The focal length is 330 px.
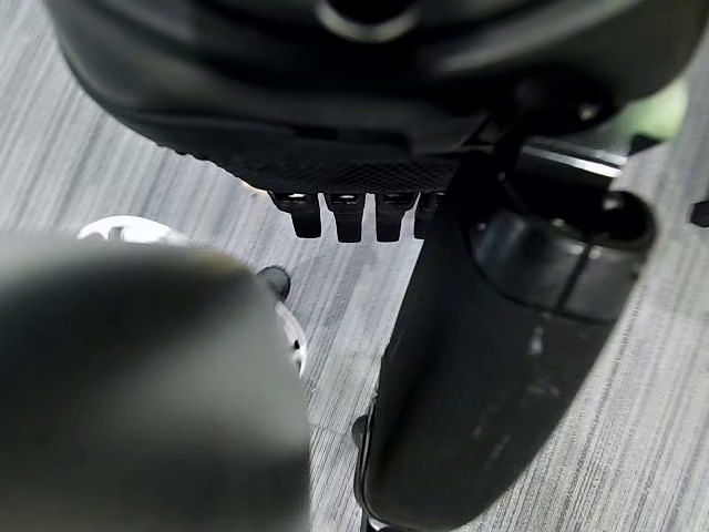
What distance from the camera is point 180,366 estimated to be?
7.0 centimetres

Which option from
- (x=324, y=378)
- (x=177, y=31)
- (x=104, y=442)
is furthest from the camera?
(x=324, y=378)

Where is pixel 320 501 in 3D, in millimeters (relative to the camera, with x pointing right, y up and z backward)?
(-87, -390, -595)

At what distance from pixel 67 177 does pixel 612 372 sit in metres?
1.05

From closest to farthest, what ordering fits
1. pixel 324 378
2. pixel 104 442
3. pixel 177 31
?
1. pixel 177 31
2. pixel 104 442
3. pixel 324 378

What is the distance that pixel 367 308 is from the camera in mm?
605

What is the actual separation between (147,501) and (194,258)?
6.1cm

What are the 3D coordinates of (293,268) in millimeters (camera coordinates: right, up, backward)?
(-139, 20, -605)

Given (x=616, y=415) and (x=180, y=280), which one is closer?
(x=180, y=280)

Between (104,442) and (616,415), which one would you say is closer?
(104,442)

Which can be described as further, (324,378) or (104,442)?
(324,378)

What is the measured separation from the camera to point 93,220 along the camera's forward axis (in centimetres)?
59.8

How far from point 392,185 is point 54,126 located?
0.82 m

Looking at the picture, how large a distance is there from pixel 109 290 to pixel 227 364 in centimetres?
4.6

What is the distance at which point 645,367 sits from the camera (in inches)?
24.22

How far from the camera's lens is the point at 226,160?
75mm

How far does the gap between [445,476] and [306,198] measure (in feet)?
0.33

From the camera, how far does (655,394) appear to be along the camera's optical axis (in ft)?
2.01

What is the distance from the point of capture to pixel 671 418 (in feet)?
2.01

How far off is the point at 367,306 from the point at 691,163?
66.7 cm

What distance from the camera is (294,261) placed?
1.985ft

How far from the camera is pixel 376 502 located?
87 mm

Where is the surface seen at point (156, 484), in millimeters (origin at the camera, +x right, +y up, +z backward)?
(-47, -45, -74)
